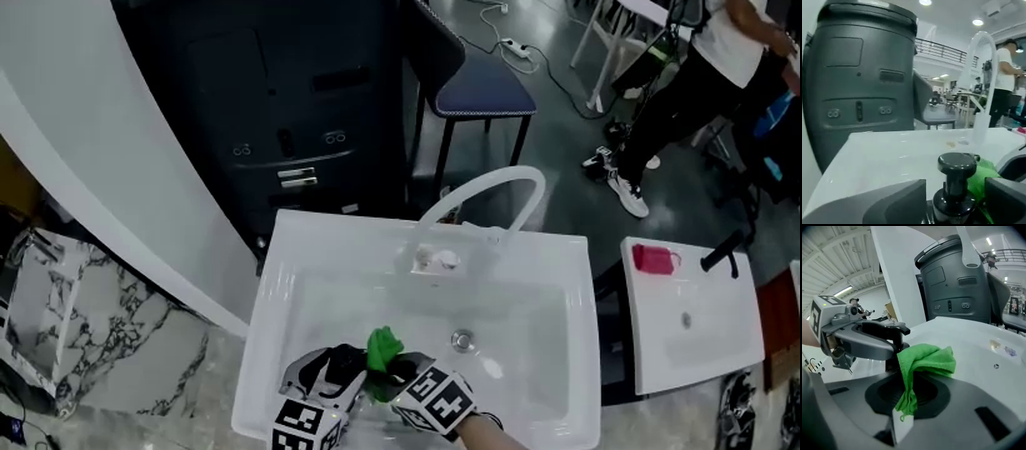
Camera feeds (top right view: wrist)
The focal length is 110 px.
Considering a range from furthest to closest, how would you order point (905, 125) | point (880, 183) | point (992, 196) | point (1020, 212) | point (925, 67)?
point (925, 67)
point (905, 125)
point (880, 183)
point (992, 196)
point (1020, 212)

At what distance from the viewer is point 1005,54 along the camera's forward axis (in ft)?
3.12

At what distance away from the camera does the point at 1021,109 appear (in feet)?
5.42

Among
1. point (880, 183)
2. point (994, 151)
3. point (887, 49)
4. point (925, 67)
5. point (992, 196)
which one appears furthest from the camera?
point (925, 67)

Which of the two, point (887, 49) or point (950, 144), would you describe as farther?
point (887, 49)

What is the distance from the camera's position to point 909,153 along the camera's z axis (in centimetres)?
28.5

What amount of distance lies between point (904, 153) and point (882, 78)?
1.195 feet

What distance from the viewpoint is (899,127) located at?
59.6 cm

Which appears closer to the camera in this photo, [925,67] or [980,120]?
[980,120]

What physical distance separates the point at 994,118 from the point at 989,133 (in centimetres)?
103.5

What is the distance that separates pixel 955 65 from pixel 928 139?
6.41 metres

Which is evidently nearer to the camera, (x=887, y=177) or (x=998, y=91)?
(x=887, y=177)

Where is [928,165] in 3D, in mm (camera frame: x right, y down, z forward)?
(29, 130, 243)

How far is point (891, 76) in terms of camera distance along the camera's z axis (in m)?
0.53

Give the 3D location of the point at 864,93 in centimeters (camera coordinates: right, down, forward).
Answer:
(-21.9, -8.1, 49.6)

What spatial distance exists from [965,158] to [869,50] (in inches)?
21.86

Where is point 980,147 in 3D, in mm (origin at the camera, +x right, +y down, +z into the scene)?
(222, 125, 308)

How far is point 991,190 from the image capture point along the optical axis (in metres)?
0.05

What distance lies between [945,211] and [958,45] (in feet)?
22.83

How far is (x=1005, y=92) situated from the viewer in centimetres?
104.3

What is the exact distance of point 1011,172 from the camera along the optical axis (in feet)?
0.31

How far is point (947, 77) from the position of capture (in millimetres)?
5824

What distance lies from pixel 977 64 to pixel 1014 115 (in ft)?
16.60
